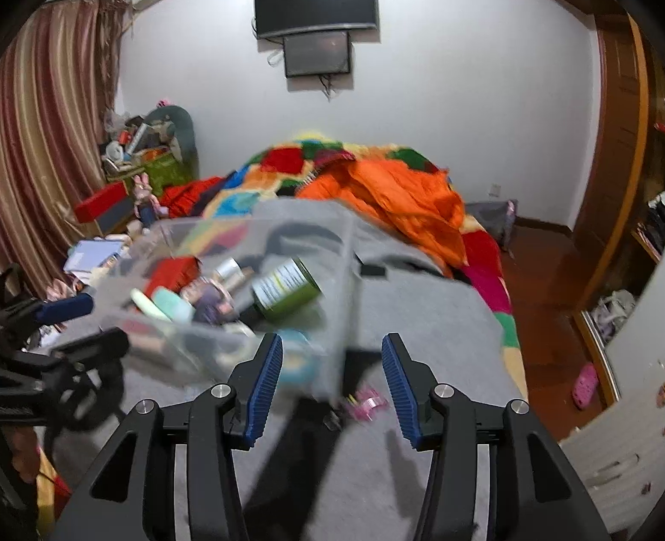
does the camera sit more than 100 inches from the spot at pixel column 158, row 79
no

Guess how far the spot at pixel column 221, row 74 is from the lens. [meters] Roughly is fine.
about 1.32 meters

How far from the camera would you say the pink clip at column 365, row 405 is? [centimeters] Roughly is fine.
about 17 centimeters

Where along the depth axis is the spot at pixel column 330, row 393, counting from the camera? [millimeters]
about 163 millimeters

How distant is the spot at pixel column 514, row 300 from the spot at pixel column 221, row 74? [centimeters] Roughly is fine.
about 226 centimeters

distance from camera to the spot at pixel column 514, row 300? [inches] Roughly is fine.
about 44 inches

